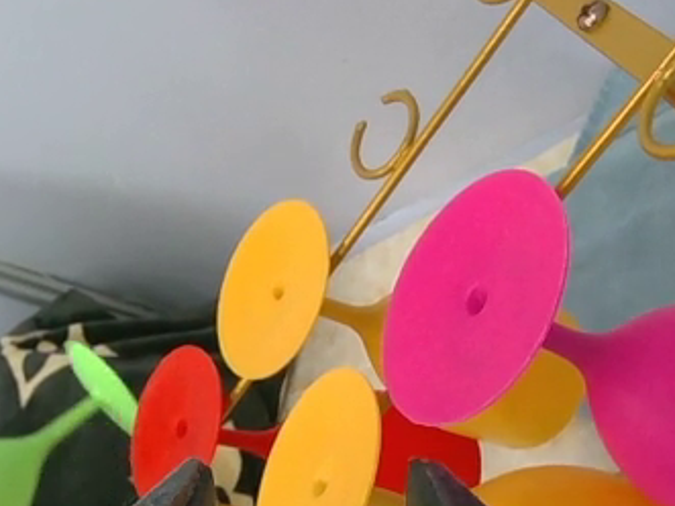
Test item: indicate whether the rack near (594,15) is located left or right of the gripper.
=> Right
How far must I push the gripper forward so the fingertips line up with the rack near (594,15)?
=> About 0.141 metres
